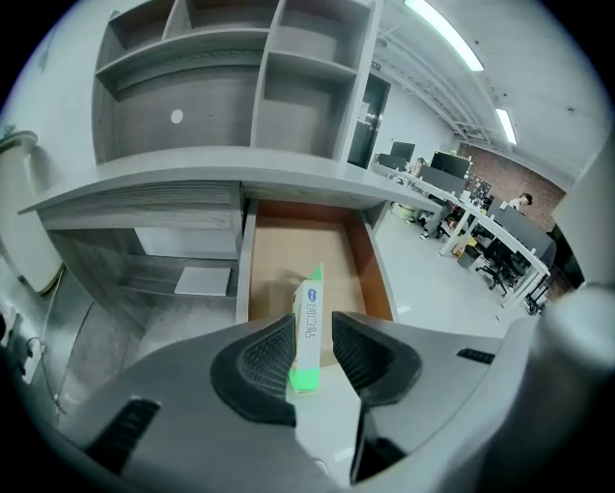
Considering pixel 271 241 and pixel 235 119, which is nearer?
pixel 271 241

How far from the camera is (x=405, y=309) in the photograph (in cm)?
88.3

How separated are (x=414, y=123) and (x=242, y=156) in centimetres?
443.5

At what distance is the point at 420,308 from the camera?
904 millimetres

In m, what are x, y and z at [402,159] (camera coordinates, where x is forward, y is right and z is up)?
(2.140, 1.721, 1.571)

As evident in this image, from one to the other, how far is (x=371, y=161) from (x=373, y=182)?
11.910 feet

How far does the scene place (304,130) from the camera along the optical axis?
0.422 metres

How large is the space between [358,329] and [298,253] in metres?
0.171

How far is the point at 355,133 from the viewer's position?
8.352ft

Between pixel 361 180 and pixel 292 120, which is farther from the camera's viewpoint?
pixel 292 120

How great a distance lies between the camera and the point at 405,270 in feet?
4.000

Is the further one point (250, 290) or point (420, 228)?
point (420, 228)

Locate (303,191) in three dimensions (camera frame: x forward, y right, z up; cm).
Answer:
(19.0, -0.5, 7.4)

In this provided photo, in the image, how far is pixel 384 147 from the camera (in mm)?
2732

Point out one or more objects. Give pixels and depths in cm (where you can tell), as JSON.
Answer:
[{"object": "desk", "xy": [193, 178], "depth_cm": 9.9}, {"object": "small box", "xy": [310, 304]}, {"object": "open drawer", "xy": [373, 273], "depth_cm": 21.1}]

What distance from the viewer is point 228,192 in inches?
6.09

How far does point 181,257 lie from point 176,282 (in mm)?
107

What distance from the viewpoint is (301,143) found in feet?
1.475
